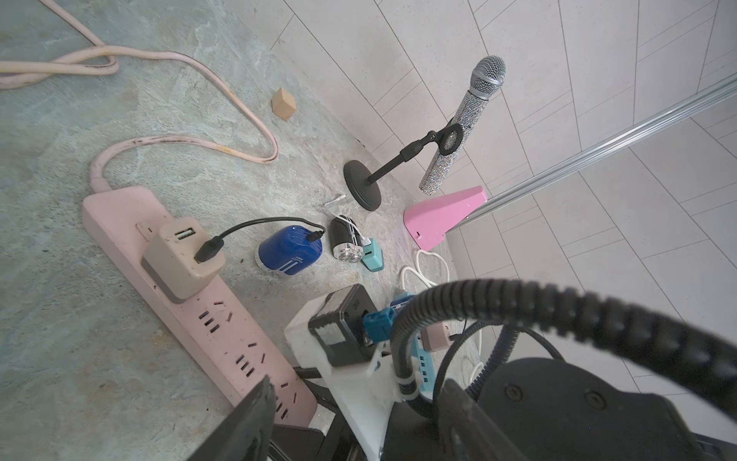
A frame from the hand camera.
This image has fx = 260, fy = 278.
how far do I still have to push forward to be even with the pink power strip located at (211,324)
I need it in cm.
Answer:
10.1 centimeters.
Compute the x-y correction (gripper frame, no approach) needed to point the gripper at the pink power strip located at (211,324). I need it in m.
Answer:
You'd move 0.122 meters left and 0.066 meters down.
